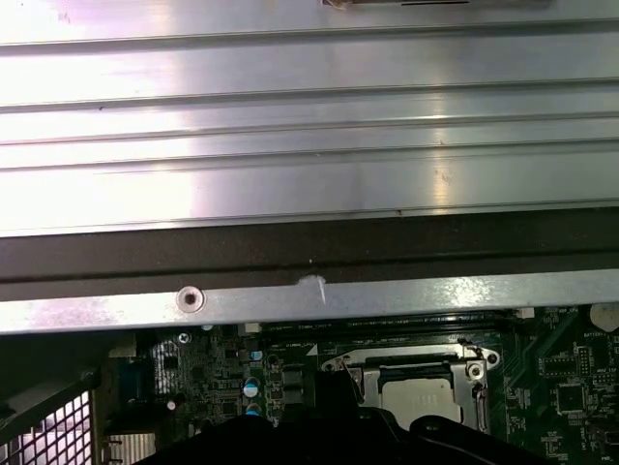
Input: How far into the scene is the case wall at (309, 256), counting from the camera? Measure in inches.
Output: 2.8
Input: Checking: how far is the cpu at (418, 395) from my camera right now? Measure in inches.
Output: 8.3
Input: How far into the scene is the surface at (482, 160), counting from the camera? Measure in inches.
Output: 9.9
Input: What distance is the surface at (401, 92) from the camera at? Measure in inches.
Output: 9.8
